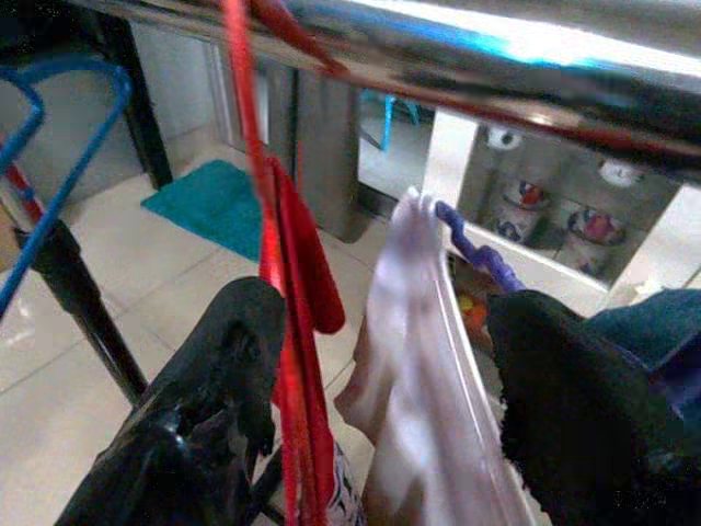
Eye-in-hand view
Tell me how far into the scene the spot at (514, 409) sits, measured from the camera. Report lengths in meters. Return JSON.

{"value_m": 0.089}

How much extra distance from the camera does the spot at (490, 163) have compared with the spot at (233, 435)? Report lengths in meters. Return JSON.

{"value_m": 0.634}

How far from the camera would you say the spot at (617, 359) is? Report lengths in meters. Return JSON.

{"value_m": 0.070}

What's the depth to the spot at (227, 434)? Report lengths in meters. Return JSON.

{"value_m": 0.064}

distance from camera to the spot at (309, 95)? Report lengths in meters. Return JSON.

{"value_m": 1.049}

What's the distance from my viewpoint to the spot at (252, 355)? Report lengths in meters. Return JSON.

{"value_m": 0.077}

